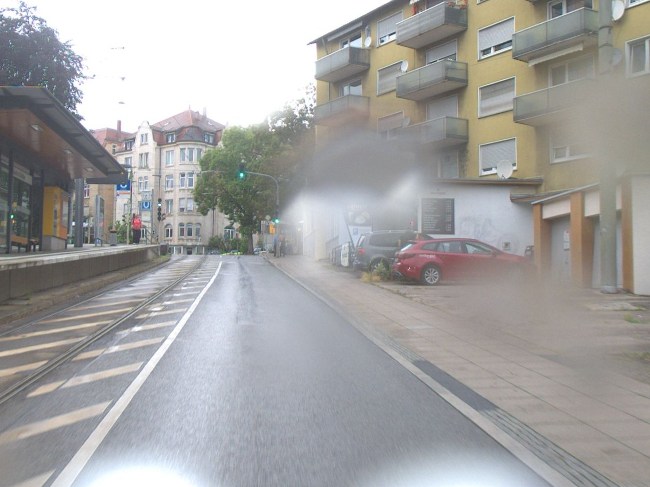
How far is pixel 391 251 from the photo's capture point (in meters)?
27.4

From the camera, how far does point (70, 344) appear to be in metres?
9.84

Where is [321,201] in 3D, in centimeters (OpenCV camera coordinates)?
(-25, -258, 4775)

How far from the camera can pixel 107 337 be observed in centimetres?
1048

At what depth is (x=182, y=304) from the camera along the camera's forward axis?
51.3 ft

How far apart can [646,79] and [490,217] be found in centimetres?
826

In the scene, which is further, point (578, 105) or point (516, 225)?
point (516, 225)

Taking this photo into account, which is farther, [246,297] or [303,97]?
[303,97]

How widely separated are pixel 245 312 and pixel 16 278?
17.6ft

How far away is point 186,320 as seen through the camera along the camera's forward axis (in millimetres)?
12985

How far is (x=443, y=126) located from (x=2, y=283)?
26.4 meters

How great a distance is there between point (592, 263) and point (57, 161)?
17.1 metres

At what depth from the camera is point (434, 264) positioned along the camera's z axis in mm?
23939

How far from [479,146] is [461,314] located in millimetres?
23995

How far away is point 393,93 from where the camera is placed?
43.1m

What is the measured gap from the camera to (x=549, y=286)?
2296 cm

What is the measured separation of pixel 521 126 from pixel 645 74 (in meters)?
6.28

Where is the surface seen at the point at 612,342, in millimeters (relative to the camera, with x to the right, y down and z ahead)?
(4100, 1348, 10949)

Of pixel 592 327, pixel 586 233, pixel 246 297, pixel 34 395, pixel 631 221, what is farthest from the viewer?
pixel 586 233

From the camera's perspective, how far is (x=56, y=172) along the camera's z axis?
967 inches

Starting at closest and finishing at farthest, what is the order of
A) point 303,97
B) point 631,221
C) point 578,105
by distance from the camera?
point 631,221 → point 578,105 → point 303,97

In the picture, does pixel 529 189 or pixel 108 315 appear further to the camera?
pixel 529 189

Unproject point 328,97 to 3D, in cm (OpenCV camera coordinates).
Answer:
(23, -901, 4857)
